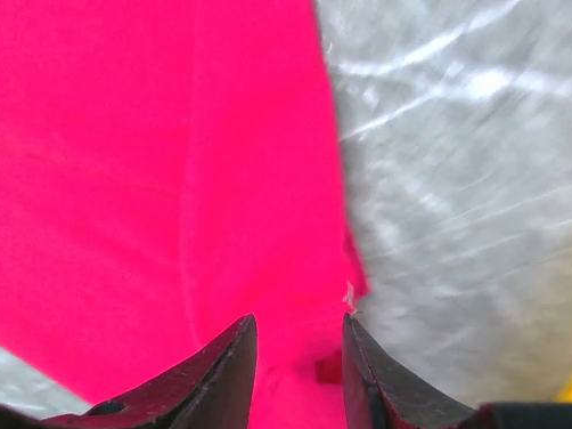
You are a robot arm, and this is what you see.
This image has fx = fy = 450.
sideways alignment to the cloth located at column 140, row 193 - left: 8.7 centimeters
